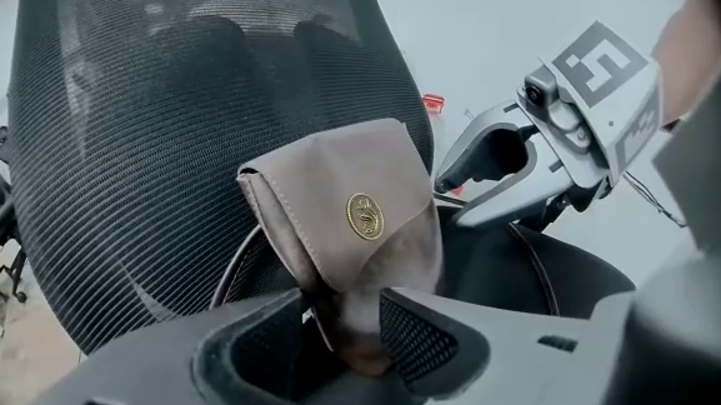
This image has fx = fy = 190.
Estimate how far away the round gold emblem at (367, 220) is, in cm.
12.7
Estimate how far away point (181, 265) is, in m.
0.090
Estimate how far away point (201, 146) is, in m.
0.100
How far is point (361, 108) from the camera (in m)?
0.193
